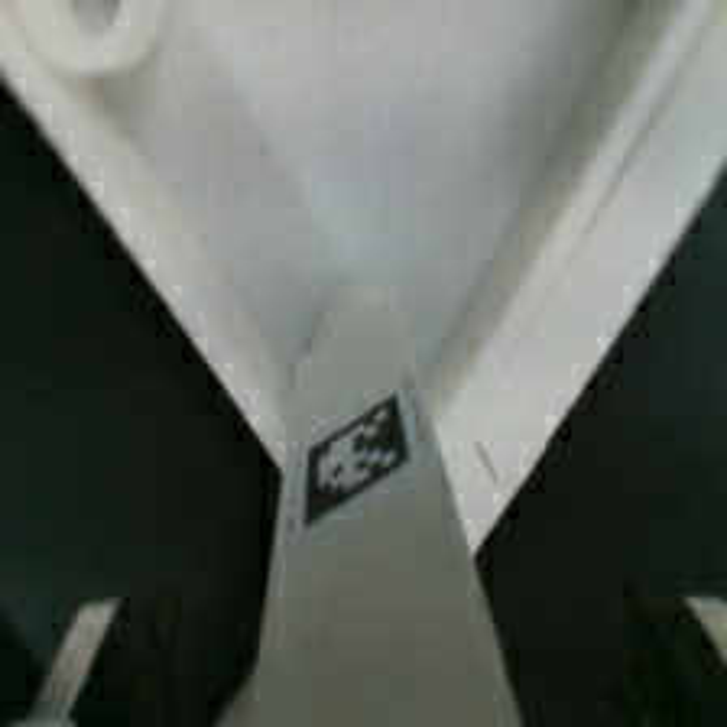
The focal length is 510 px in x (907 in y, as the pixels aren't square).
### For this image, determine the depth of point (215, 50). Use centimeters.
Its depth is about 16.1 centimeters.

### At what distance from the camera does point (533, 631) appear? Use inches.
8.1 inches or so.

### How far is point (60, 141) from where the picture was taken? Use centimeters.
It's about 14.1 centimeters away.

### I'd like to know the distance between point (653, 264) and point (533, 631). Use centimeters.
About 9.5 centimeters apart.

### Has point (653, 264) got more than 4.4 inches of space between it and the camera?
Yep

